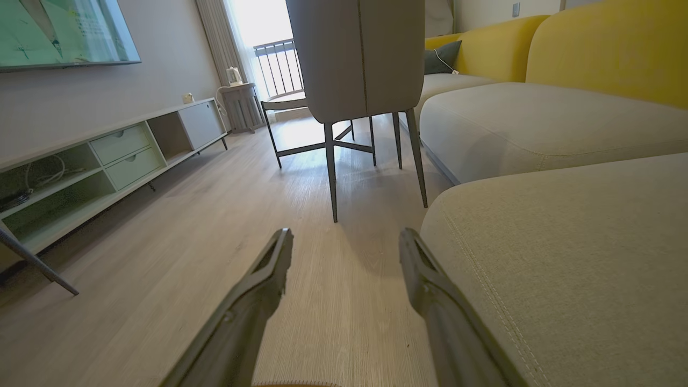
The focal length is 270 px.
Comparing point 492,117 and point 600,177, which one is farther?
point 492,117

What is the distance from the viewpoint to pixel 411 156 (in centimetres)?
166.6

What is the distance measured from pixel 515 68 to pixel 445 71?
947 millimetres

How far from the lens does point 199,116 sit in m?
2.429

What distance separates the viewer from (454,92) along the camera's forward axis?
1434mm

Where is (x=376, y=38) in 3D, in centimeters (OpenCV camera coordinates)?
(10.4, -47.3, 81.1)

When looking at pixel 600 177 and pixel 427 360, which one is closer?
pixel 600 177

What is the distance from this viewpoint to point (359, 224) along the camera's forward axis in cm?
109.6

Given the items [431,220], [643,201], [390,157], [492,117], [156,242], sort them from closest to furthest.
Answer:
[643,201] < [431,220] < [492,117] < [156,242] < [390,157]

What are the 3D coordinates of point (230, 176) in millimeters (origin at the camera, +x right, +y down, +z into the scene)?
(-869, -130, 2054)

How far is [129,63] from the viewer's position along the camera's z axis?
219.5 cm

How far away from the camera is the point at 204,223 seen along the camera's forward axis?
139.2 centimetres

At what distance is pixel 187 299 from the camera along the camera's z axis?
887 mm

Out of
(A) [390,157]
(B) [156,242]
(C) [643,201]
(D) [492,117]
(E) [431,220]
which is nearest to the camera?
(C) [643,201]

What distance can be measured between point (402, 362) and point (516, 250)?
396 millimetres

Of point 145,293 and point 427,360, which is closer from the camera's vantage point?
point 427,360

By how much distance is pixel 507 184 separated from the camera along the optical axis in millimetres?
465

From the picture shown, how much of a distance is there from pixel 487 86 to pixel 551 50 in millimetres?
396

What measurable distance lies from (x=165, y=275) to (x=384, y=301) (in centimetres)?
87.3

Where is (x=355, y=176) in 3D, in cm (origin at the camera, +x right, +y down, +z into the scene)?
(7.6, -9.5, 156.6)

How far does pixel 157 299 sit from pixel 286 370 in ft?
1.994

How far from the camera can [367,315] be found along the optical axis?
0.698 meters

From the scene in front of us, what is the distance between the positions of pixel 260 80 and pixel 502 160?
396.6 cm
